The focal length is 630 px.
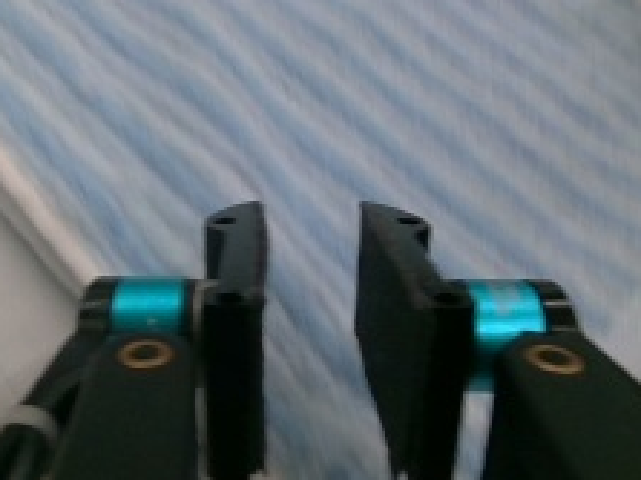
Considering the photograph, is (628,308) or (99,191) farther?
(628,308)

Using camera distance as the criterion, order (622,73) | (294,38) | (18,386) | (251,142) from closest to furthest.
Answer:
(18,386), (251,142), (294,38), (622,73)

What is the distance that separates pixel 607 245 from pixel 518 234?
0.030m

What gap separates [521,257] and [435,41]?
3.60 inches

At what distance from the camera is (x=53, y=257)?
4.98 inches

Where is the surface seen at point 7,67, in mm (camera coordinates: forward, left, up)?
(152, 81, 45)

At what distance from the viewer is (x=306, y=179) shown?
0.164 meters

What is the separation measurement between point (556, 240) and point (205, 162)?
102mm

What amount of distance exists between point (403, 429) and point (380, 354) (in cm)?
1.3

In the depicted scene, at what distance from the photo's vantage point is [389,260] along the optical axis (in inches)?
3.55

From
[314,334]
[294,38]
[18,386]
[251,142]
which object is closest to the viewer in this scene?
[18,386]

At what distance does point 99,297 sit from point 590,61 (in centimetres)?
23.4

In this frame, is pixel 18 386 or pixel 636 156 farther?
pixel 636 156

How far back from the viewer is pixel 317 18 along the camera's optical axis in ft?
0.689

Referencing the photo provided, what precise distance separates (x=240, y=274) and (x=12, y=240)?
7.2 centimetres

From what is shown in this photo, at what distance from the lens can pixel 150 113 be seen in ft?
0.523

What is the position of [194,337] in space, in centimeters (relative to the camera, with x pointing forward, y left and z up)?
(7.7, 1.6, -1.2)

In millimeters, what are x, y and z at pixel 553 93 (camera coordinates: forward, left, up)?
(231, -82, 52)

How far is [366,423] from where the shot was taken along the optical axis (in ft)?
0.412

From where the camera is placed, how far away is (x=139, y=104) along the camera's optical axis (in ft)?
0.524

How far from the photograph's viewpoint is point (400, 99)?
7.82 inches

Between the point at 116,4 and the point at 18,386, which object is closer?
the point at 18,386

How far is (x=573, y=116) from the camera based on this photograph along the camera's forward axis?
22.6 centimetres
